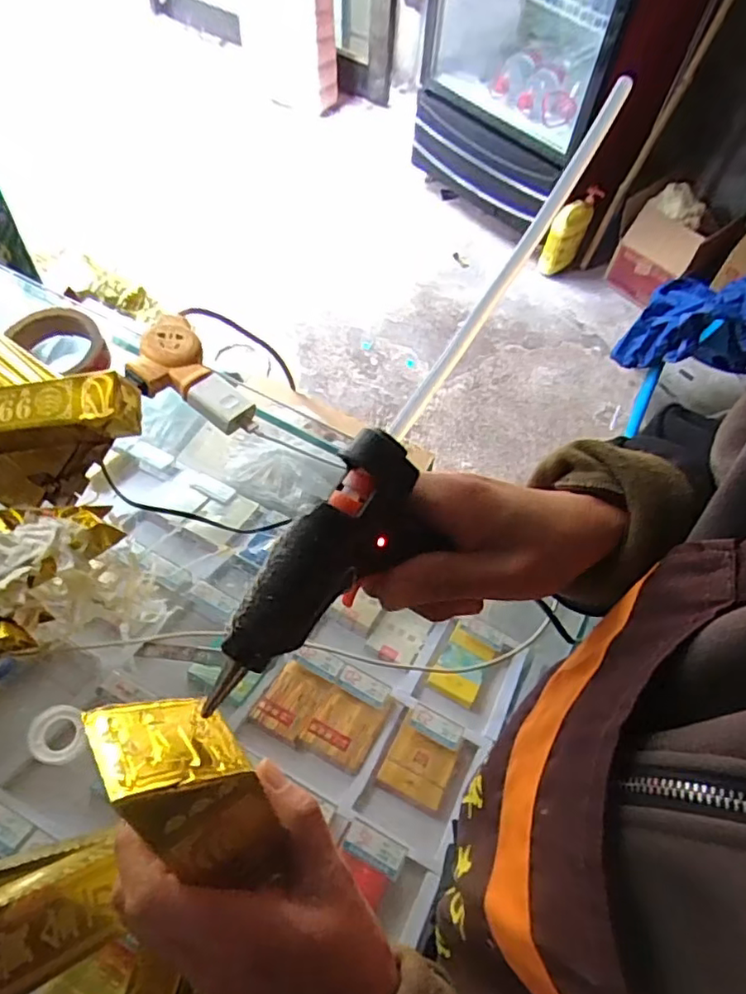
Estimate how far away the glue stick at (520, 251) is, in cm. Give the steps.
Opposite edges: (633, 80), (396, 439)
Actual size ≈ 18.4 cm
Apparent size = sqrt((633 - 396)^2 + (439 - 80)^2) = 430 px
Focal length ≈ 610 px
Depth = focal length * actual size / apparent size = 610 * 18.4 / 430 = 26.1 cm
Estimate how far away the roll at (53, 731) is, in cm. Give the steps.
Opposite edges: (55, 705), (55, 766)
Actual size ≈ 4.6 cm
Apparent size = 766 - 705 = 61 px
Depth = focal length * actual size / apparent size = 610 * 4.6 / 61 = 46.0 cm
